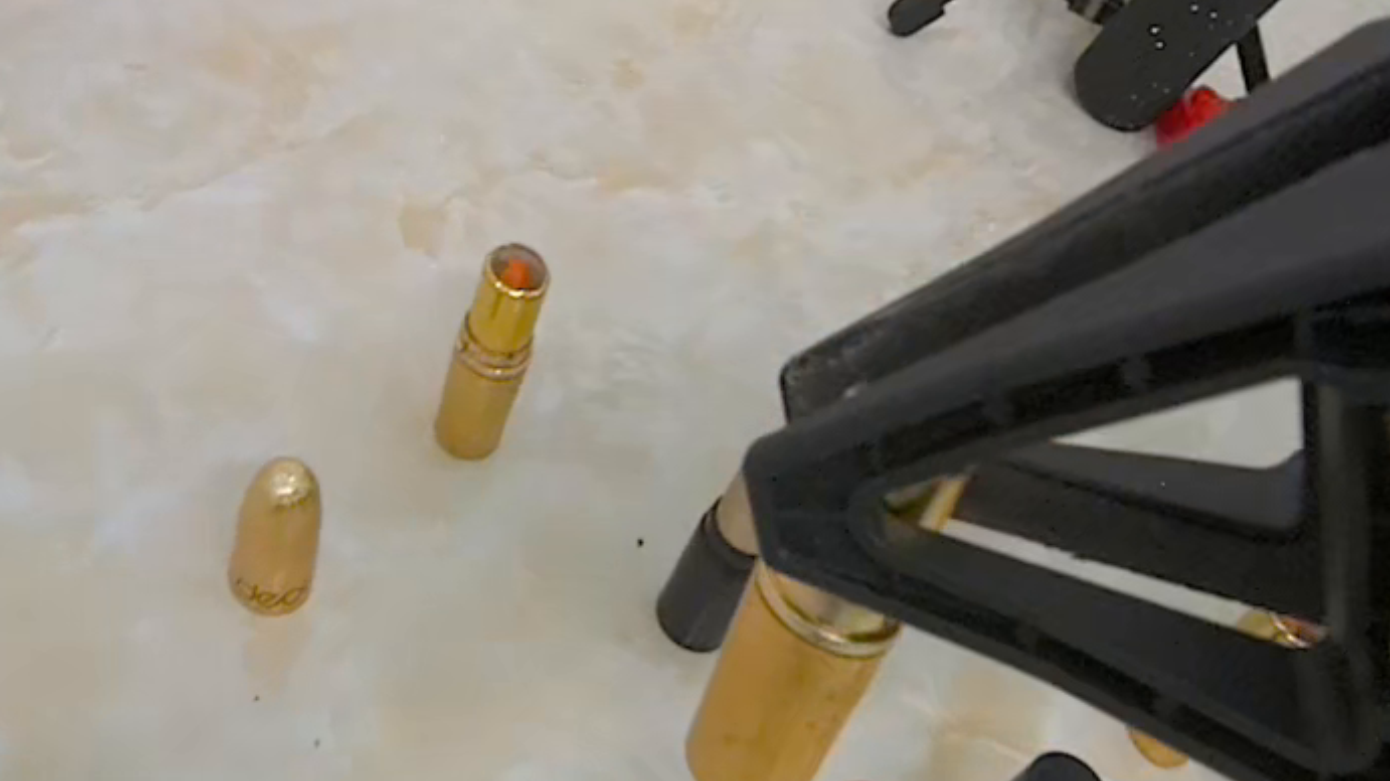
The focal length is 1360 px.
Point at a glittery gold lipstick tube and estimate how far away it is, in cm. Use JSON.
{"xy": [509, 294], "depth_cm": 31.5}
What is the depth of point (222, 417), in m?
0.340
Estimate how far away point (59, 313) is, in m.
0.345
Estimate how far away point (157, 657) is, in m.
0.297
